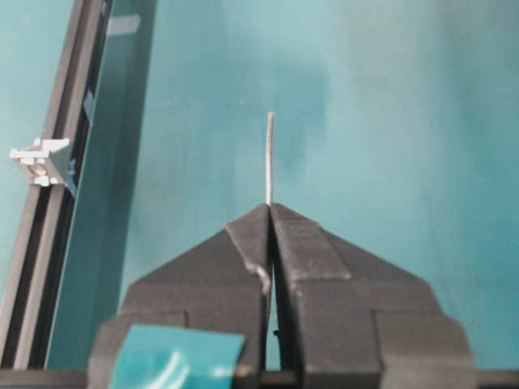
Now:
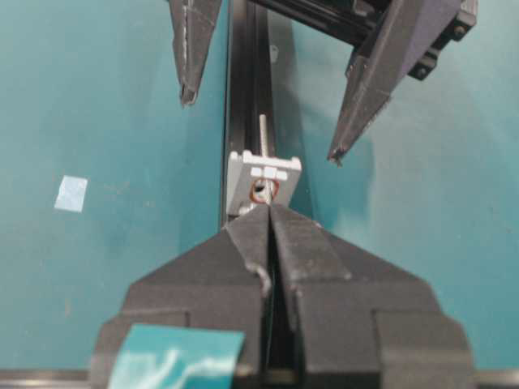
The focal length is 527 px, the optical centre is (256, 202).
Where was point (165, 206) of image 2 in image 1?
hidden
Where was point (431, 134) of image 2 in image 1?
[260, 75]
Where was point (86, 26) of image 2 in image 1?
out of view
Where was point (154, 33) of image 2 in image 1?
[37, 24]
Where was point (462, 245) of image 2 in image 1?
[253, 172]
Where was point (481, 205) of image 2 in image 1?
[283, 135]
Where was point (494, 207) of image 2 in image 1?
[294, 136]
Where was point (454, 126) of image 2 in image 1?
[285, 63]
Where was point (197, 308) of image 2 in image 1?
on the gripper
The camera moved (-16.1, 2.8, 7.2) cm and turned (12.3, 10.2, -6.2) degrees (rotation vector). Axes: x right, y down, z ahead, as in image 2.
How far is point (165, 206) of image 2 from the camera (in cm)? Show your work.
Same point in image 1: hidden, so can't triangulate
Depth by eye ≈ 22.6 cm
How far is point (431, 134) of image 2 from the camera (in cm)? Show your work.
Same point in image 1: (260, 75)
Lens distortion: small
Corrected for the turn = (260, 75) rotated by (-12.3, -10.2, 6.2) degrees = (174, 186)
Parallax in x = 174 − 431 = -257 px
Pixels from centre = 174 − 256 = -82 px
Depth = (focal length × move right − pixels from centre × move ahead) / parallax = (527 × (-16.1) − (-82) × 7.2) / (-257) = (-8484.7 − (-590.4)) / (-257) = -7894.3 / (-257) = 30.7 cm
